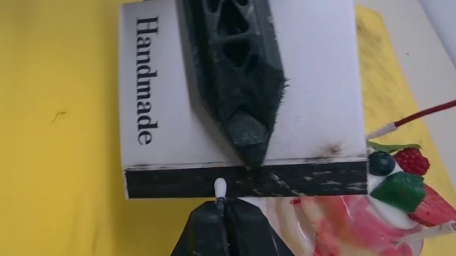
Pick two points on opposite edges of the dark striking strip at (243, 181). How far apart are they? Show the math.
Physical size ~ 8.2 cm
Edge pixels: (127, 186), (366, 177)
Apparent size = sqrt((366 - 127)**2 + (186 - 177)**2) = 239 px
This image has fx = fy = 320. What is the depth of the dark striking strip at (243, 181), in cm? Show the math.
Depth = focal length * physical size / apparent size = 320 * 8.2 / 239 = 11.0 cm
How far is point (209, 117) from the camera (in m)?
0.11
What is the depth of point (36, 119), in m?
0.18
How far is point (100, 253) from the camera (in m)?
0.17
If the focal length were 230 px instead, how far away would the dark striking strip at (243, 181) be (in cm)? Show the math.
Depth = focal length * physical size / apparent size = 230 * 8.2 / 239 = 7.9 cm
